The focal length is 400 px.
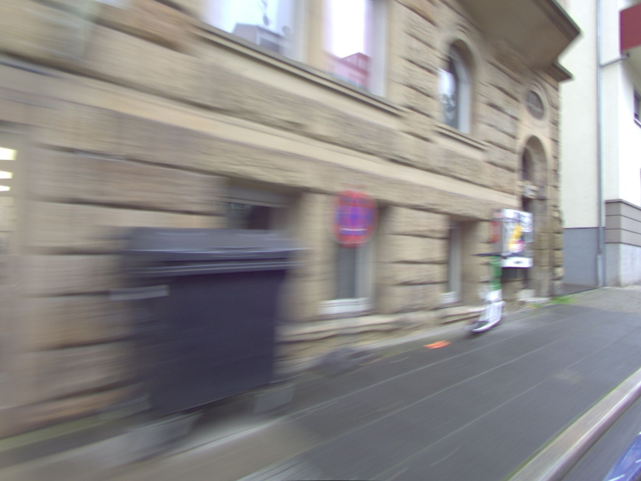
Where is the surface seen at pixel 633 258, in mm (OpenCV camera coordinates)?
(10274, 575, 12725)

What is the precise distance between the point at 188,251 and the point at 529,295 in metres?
8.29

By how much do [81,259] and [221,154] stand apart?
4.91 ft

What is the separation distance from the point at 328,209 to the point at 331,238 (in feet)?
1.04

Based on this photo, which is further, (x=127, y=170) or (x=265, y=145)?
(x=265, y=145)

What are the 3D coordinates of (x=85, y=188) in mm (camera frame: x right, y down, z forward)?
(-1847, -390, 3186)

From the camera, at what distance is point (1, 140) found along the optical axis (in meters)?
2.89

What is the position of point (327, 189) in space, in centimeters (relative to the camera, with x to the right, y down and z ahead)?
(9, -57, 468)

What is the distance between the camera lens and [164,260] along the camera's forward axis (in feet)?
8.13

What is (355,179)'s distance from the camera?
4.96 m

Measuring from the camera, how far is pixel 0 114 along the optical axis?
2.85 m

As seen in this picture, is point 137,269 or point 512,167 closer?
point 137,269

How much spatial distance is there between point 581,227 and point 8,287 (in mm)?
15028

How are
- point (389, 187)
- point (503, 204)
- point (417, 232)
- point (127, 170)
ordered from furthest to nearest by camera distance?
1. point (503, 204)
2. point (417, 232)
3. point (389, 187)
4. point (127, 170)

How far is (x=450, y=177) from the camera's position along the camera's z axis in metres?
6.44

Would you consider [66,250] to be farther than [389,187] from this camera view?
No

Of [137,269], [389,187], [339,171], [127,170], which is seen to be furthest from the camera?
[389,187]

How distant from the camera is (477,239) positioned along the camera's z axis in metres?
7.14

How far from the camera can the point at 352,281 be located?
20.4 ft

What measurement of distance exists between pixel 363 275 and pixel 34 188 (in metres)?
4.10

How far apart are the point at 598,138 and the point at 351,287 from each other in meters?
11.5

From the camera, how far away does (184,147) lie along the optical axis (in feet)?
12.1

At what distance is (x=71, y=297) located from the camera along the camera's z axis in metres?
3.12
